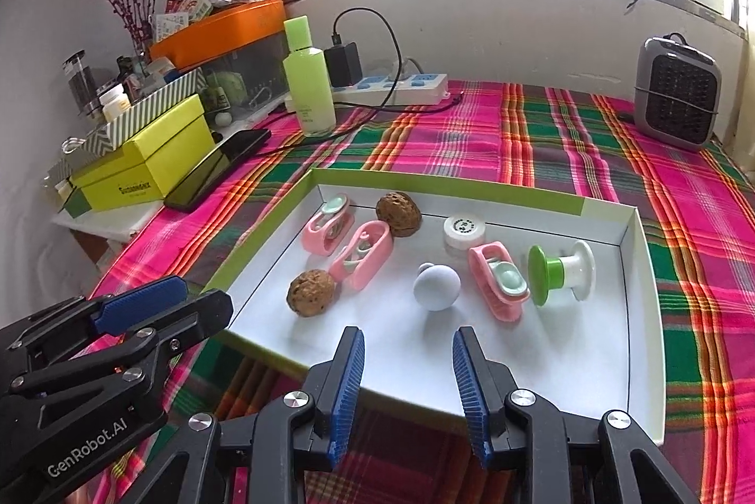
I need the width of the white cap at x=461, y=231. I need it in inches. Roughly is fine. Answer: 1 inch
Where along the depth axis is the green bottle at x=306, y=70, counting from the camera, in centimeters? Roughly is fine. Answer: 32 centimeters
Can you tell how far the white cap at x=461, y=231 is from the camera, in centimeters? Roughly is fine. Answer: 20 centimeters
